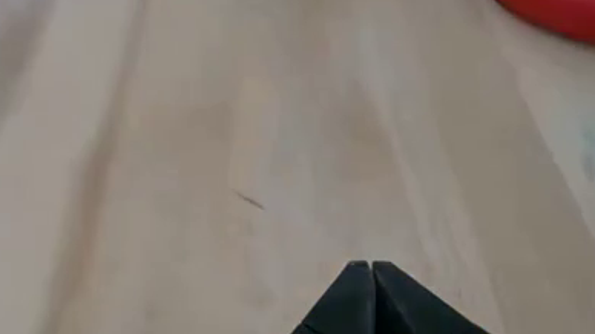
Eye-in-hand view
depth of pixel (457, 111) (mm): 231
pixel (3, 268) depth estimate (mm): 167
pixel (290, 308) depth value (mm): 162
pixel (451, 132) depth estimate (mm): 222
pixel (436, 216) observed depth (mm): 191
